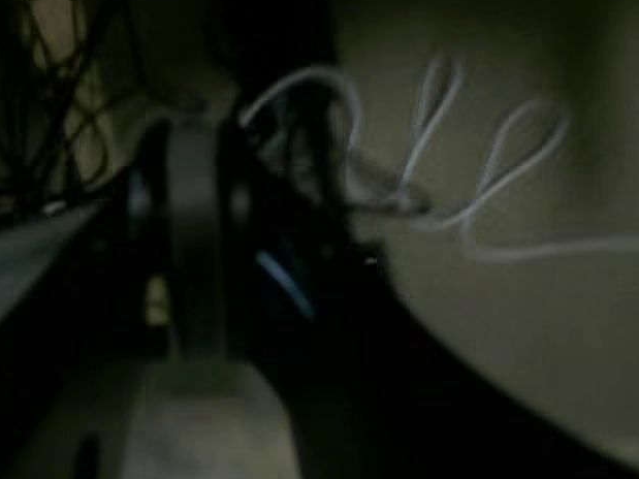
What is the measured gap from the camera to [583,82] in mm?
614

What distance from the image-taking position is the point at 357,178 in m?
0.69

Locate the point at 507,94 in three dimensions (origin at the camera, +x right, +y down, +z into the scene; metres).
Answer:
(0.192, -0.154, 0.634)

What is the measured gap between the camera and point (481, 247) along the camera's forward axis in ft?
2.26

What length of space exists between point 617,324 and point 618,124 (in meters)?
0.21

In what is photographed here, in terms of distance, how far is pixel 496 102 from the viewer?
64.0 centimetres

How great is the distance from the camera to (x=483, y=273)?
0.70 metres

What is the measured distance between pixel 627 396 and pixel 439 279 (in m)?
0.23

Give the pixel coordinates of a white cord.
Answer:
[488, 189]

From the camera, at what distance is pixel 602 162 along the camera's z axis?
0.63 meters

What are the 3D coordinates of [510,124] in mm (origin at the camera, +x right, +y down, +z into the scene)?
(197, -124, 643)

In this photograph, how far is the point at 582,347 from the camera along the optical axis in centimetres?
69.1

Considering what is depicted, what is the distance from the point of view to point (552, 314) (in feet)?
2.26

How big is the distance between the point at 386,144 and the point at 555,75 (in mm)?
179
